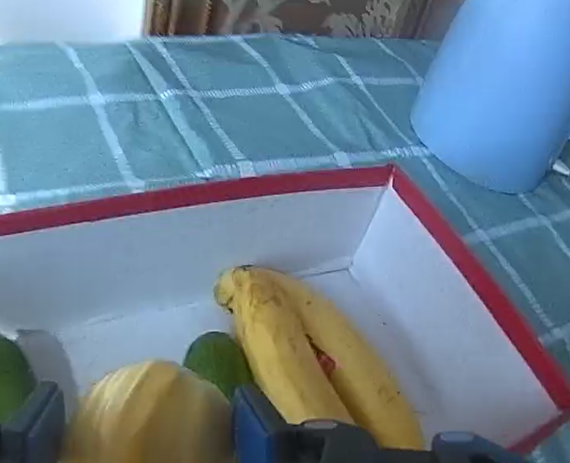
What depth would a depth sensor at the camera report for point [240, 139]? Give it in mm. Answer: 498
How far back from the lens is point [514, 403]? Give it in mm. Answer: 308
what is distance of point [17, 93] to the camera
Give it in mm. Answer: 464
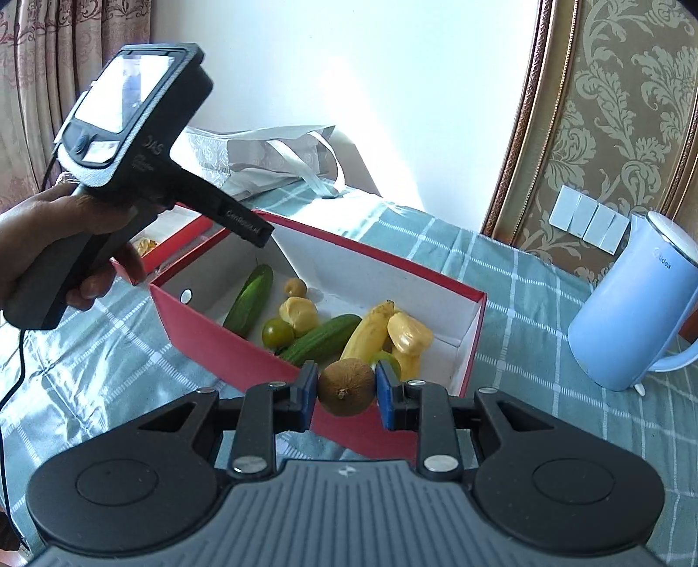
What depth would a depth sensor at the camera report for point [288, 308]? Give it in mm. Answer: 365
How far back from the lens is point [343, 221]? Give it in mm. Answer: 574
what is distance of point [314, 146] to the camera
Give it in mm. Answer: 702
